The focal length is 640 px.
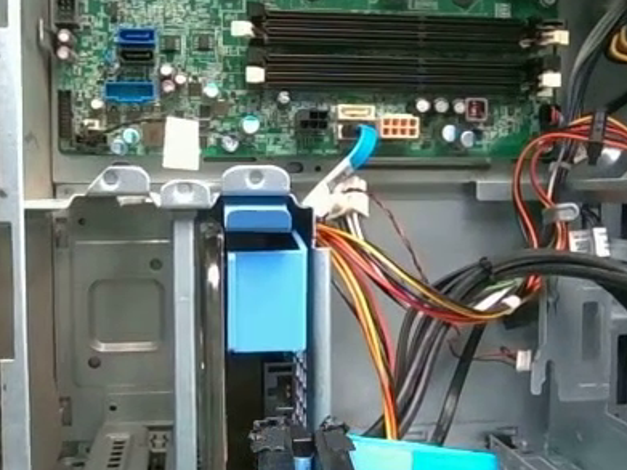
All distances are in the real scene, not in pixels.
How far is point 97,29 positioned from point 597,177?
0.803 ft

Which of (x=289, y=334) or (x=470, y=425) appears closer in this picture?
(x=289, y=334)

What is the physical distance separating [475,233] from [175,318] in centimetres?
21.6

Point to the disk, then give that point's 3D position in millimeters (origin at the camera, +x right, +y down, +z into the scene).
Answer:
[268,286], at (-12, 13, 164)

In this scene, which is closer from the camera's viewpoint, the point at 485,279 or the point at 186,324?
the point at 186,324

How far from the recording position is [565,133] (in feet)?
0.988

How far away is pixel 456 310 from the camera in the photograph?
0.849ft

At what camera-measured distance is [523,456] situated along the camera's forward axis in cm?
33.7

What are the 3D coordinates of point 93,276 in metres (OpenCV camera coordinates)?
(-0.109, 0.021, 0.305)

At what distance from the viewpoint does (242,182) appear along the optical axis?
0.519ft

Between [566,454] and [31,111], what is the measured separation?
299 millimetres

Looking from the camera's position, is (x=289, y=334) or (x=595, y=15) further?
(x=595, y=15)

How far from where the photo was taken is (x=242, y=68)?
298 mm

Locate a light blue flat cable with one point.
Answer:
(422, 461)

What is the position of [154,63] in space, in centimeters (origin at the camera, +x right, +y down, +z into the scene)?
(-7.3, -7.9, 28.6)

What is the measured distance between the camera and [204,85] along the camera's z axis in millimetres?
295

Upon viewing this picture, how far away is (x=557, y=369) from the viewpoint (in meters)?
0.293

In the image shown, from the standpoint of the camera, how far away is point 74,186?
0.953 feet

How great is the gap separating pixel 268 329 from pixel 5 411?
6.6 centimetres
